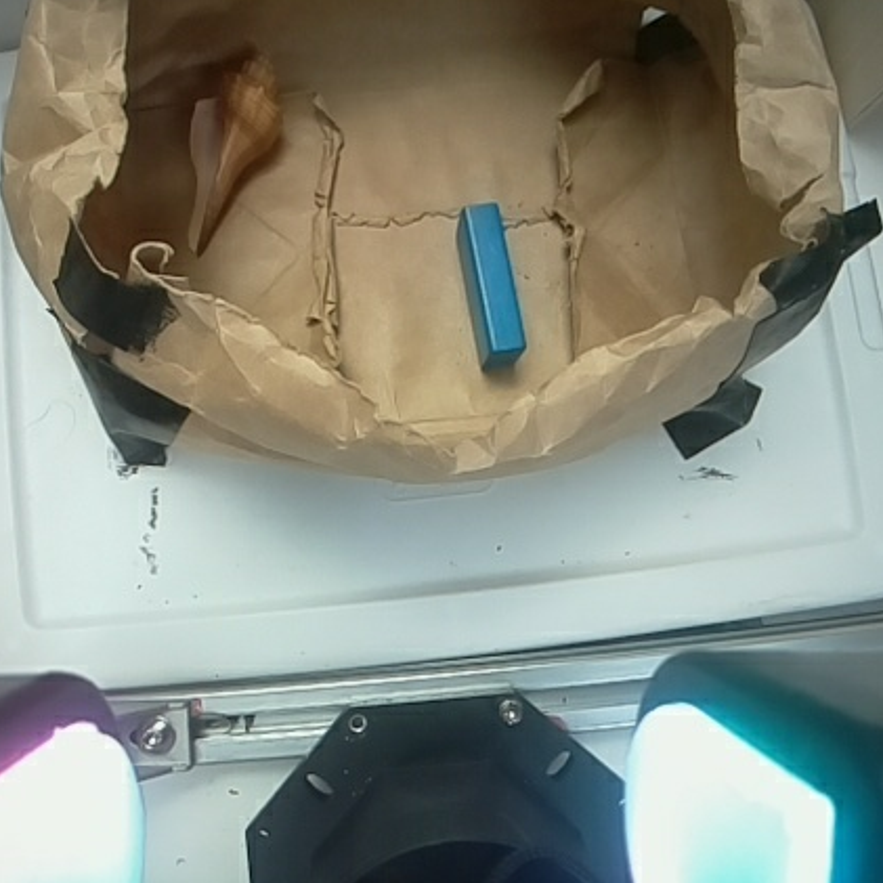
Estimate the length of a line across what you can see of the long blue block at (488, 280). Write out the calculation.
Actual size ≈ 6.6 cm
Edges: (474, 204), (505, 367)
Size in the image = √((505 − 474)² + (367 − 204)²) = 166 px
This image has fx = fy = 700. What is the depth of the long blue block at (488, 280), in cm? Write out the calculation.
Distance from the camera = focal length × actual size ÷ size in the image = 700 × 6.6 ÷ 166 = 27.8 cm
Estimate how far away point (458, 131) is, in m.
0.303
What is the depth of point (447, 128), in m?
0.303
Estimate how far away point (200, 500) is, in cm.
29.1
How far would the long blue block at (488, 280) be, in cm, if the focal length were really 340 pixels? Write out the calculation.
Distance from the camera = focal length × actual size ÷ size in the image = 340 × 6.6 ÷ 166 = 13.5 cm
